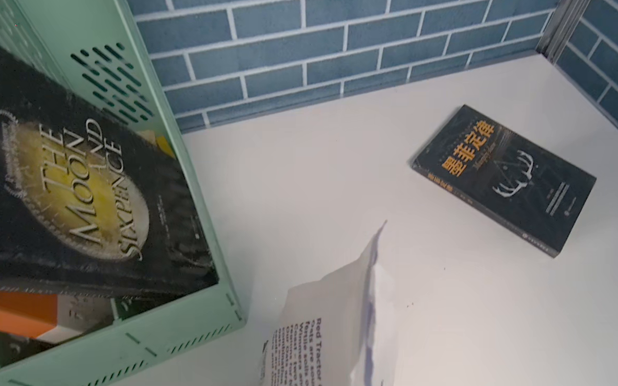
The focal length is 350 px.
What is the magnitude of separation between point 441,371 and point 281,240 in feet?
0.722

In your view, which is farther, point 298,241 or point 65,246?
point 298,241

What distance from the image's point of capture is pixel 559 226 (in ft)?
1.312

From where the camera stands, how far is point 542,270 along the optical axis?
1.233ft

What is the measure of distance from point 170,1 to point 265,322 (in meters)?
0.336

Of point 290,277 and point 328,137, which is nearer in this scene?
point 290,277

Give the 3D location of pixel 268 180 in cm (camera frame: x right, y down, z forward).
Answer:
(-4.9, -1.1, 46.5)

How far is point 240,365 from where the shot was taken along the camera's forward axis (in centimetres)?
33.1

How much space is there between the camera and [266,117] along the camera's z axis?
529 millimetres

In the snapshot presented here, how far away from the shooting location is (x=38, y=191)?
244 mm

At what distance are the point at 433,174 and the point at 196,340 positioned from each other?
1.091 feet

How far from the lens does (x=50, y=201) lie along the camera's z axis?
24.9 centimetres

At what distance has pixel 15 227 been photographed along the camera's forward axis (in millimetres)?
216

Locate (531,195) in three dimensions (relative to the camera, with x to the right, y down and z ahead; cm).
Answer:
(28.8, 0.4, 42.6)

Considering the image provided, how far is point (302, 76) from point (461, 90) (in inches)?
10.10

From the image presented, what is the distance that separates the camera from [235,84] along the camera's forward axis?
52.1 centimetres

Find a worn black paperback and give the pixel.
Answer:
[50, 173]

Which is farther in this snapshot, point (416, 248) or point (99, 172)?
point (416, 248)
